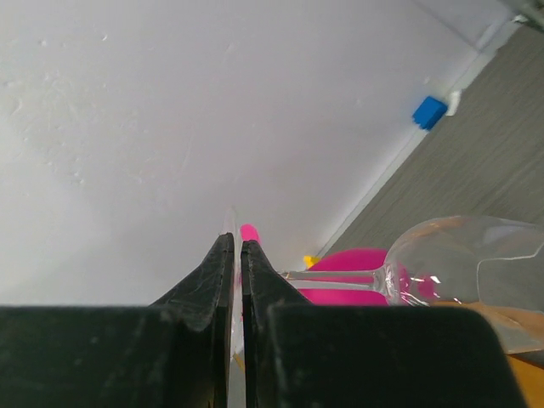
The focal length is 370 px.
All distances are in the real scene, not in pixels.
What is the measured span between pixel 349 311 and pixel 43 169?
548 millimetres

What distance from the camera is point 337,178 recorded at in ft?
2.09

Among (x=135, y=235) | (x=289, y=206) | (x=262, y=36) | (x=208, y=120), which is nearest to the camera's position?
(x=262, y=36)

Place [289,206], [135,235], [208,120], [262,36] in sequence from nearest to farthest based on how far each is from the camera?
[262,36]
[208,120]
[135,235]
[289,206]

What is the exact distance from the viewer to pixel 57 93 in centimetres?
41.7

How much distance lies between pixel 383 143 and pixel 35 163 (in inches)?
20.45

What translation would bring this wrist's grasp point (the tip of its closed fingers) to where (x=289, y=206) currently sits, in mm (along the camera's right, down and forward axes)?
(43, -14, 502)

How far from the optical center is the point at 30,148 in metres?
0.45

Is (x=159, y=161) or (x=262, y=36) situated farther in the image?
(x=159, y=161)

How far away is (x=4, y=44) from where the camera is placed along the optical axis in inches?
14.52

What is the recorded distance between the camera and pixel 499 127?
0.49 m

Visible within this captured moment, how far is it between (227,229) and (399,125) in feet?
1.09

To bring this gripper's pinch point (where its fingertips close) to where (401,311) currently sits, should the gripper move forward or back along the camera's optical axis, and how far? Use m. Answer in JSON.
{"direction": "back", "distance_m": 0.113}

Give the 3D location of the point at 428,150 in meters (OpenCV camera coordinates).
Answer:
(0.235, -0.080, 0.572)

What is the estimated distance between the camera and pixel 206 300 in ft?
0.27

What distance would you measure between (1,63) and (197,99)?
0.726 ft

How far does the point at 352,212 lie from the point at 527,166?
290 millimetres

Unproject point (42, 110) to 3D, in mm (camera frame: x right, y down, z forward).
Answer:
(-279, -114, 423)

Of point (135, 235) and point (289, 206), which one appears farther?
point (289, 206)

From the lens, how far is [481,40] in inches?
20.80

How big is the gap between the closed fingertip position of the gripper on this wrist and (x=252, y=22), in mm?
364

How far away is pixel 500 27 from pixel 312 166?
0.31 meters

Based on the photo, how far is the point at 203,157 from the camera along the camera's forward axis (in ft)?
1.76

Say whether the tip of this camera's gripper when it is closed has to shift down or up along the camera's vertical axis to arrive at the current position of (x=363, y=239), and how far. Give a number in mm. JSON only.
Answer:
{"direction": "down", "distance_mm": 44}

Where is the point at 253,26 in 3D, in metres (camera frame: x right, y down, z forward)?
(-0.022, -0.210, 0.434)

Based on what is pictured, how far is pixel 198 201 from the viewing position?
0.59 m
